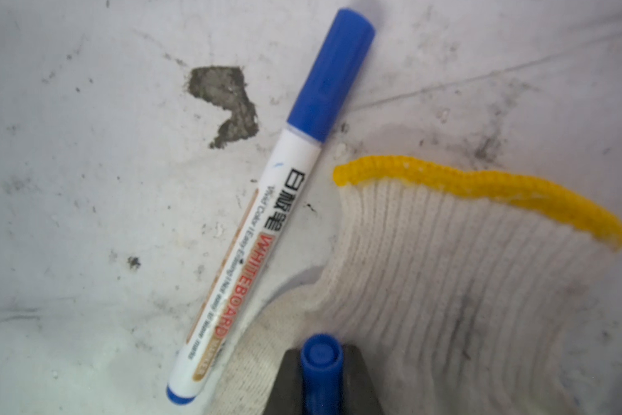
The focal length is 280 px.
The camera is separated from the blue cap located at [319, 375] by 8 centimetres.
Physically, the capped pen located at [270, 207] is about 14 centimetres in length.
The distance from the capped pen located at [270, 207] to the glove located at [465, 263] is 6 centimetres.
